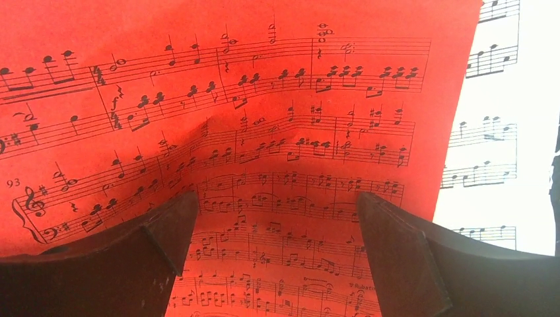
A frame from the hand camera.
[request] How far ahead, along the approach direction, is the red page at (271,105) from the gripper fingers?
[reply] 26 mm
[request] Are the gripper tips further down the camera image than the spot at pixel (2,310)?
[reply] No
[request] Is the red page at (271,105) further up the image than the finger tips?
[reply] Yes
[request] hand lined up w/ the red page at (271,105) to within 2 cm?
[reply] No
